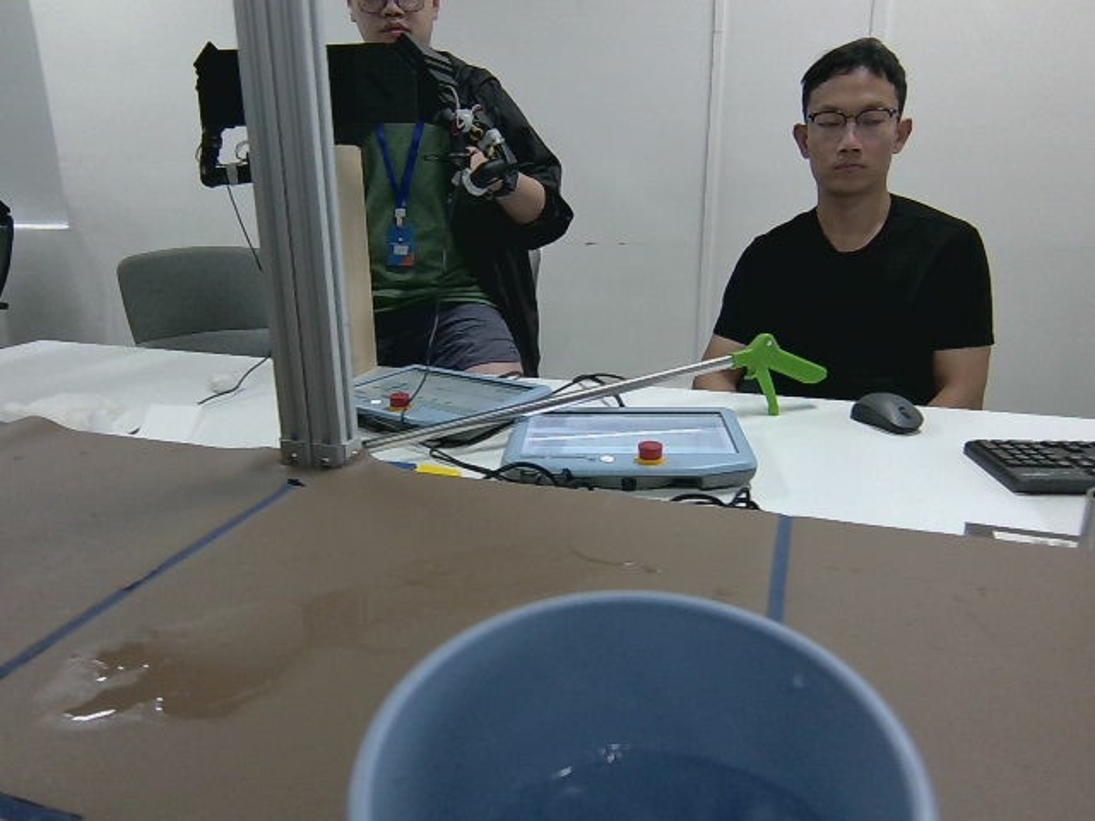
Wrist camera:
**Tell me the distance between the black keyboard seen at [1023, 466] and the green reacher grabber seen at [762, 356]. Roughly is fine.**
approx. 36 cm

